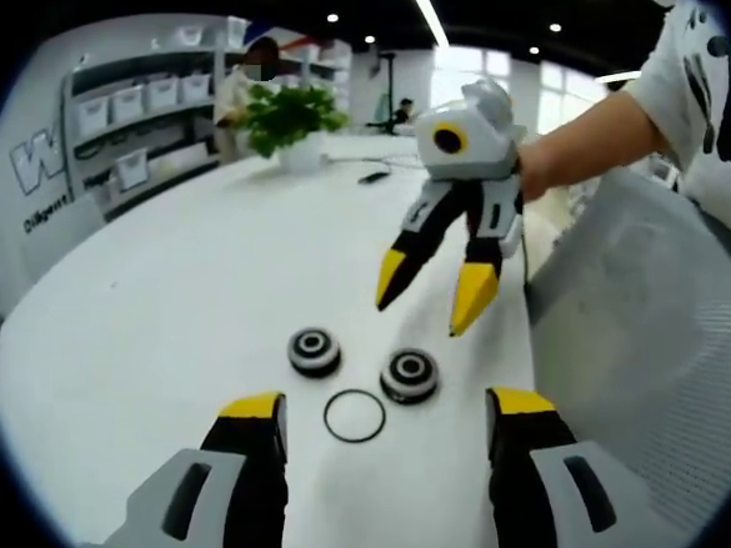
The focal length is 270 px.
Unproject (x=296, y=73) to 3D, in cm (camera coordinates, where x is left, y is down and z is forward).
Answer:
(96.2, -265.1, 270.0)

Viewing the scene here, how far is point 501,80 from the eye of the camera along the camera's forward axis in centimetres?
328.3

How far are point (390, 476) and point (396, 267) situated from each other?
0.150 metres

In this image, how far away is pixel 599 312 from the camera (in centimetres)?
17.4

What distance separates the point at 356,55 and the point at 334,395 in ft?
17.189

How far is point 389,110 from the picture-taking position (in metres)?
1.793

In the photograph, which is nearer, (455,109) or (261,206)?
(455,109)

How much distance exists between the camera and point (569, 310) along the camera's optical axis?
221mm

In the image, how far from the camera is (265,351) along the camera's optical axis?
8.59 inches

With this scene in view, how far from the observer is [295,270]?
324 millimetres

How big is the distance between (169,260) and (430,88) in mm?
4993

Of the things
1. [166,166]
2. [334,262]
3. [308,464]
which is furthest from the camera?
[166,166]

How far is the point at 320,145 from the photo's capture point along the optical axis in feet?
2.519

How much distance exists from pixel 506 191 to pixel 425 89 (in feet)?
16.362

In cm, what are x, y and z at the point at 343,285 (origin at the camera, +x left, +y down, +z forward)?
(2.5, 1.3, 29.8)

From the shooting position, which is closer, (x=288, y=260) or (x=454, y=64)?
(x=288, y=260)

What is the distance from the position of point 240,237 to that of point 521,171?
411 millimetres

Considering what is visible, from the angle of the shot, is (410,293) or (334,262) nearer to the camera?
(410,293)

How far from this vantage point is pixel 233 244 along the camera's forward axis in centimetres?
39.2

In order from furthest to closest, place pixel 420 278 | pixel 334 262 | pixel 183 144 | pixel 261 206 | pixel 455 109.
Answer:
pixel 183 144 → pixel 261 206 → pixel 334 262 → pixel 420 278 → pixel 455 109

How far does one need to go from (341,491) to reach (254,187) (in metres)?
0.733

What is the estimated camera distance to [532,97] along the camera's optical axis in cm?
320.0

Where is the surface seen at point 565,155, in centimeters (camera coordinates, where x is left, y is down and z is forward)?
(-22.3, -13.5, 21.5)
